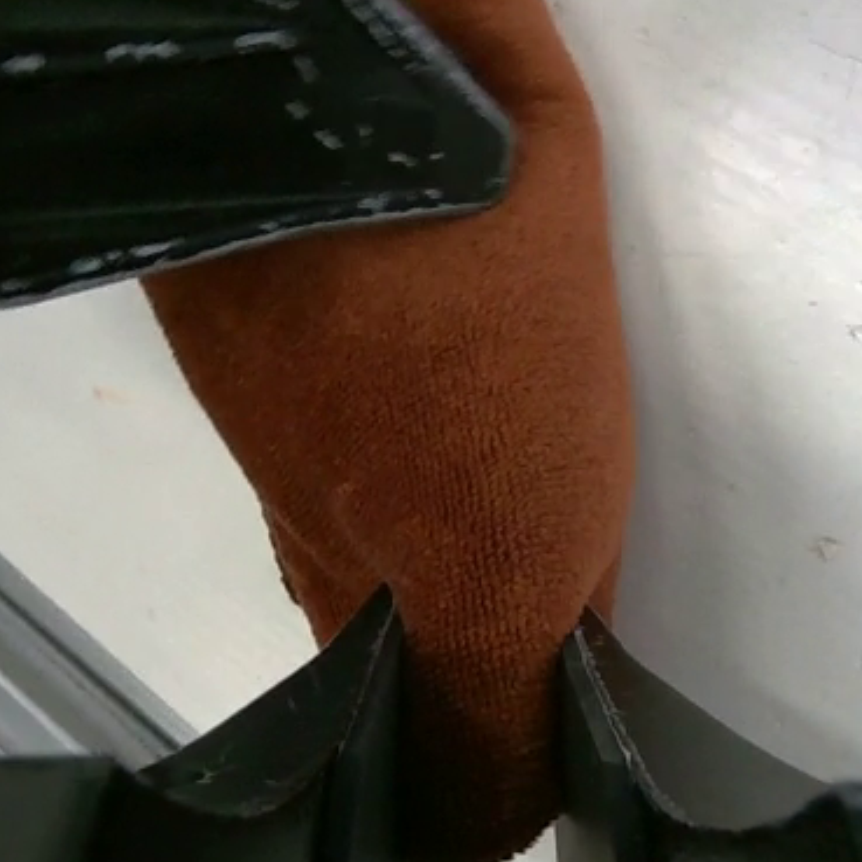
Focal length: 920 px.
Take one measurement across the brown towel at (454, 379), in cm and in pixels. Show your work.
True size ≈ 6.3 cm
Edge pixels: (249, 473), (617, 306)
Apparent size = √((617 − 249)² + (473 − 306)²) = 404 px
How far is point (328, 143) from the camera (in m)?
0.114
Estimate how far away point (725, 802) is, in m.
0.039
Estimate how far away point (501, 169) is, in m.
0.126
